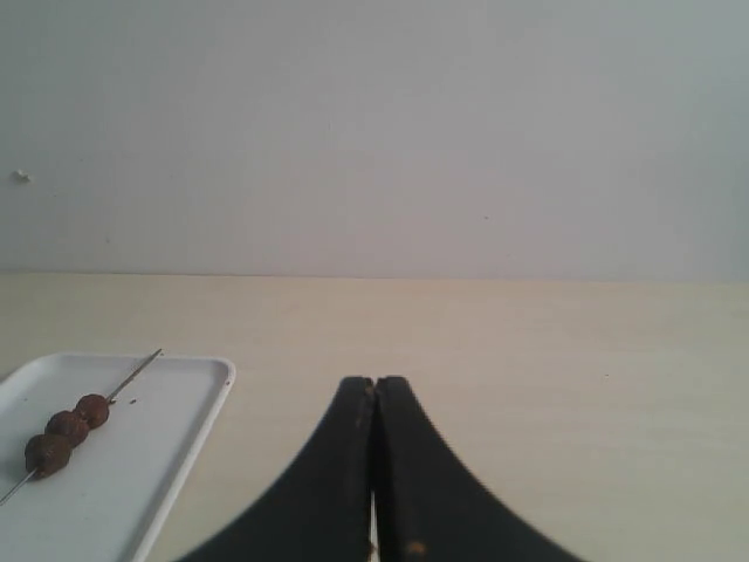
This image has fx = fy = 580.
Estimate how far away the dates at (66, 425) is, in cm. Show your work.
True size ≈ 2.9 cm
Opposite edges: (51, 417), (86, 435)
Size in the image = √((86 − 51)² + (435 − 417)²) = 39 px
Depth = focal length × true size / size in the image = 580 × 2.9 / 39 = 43.1 cm
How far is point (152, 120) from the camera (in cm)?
63.2
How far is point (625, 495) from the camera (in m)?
0.376
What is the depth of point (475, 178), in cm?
63.1
